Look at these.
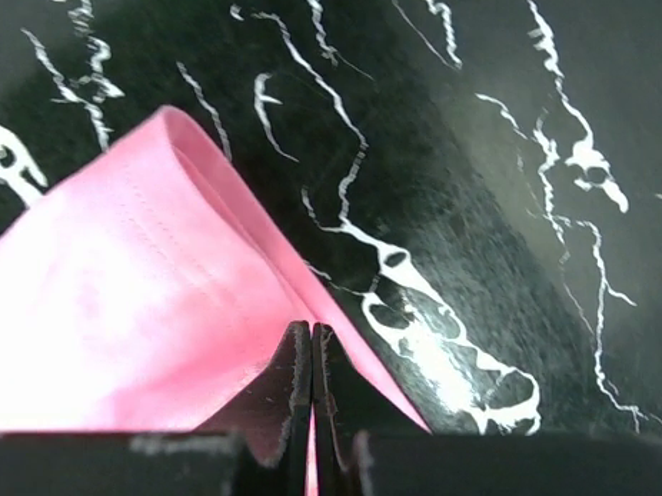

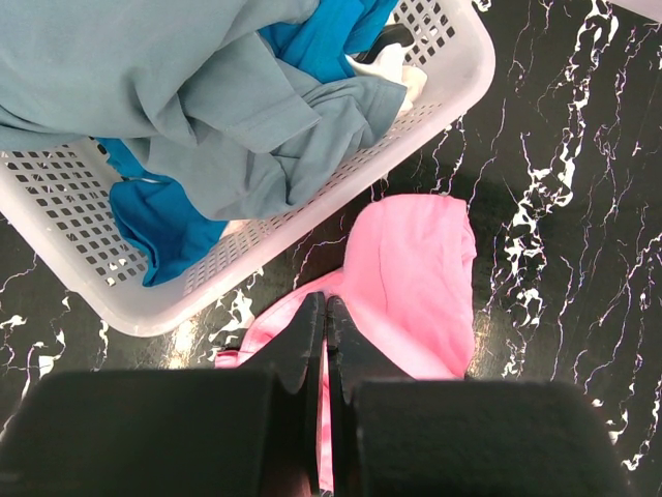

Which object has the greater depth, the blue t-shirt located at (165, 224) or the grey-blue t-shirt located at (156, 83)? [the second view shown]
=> the blue t-shirt
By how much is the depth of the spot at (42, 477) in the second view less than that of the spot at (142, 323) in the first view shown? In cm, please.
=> 14.1 cm
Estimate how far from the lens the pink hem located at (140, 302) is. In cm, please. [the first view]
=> 16.7 cm
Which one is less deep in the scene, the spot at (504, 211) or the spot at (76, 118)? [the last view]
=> the spot at (76, 118)
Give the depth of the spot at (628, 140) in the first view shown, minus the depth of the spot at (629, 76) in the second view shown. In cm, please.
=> -25.0 cm
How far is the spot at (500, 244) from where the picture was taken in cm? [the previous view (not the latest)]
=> 18.2 cm
